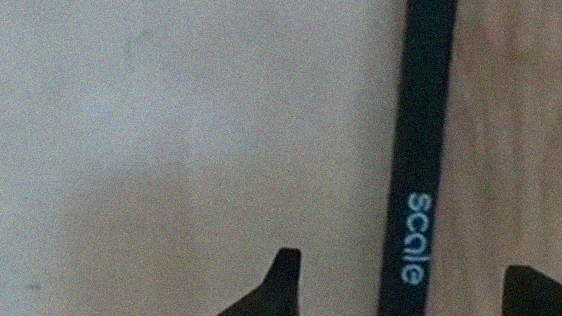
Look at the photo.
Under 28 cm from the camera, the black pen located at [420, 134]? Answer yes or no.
yes
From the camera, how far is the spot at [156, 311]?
Approximately 13.0 cm.
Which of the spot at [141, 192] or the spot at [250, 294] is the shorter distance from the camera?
It looks like the spot at [250, 294] is nearer.
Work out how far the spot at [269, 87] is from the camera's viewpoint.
That's 12.5 cm.
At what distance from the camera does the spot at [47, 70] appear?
About 12.8 cm.
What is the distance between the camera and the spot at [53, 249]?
13.1 cm, roughly.
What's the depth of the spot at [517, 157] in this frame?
I'd say 12.2 cm.
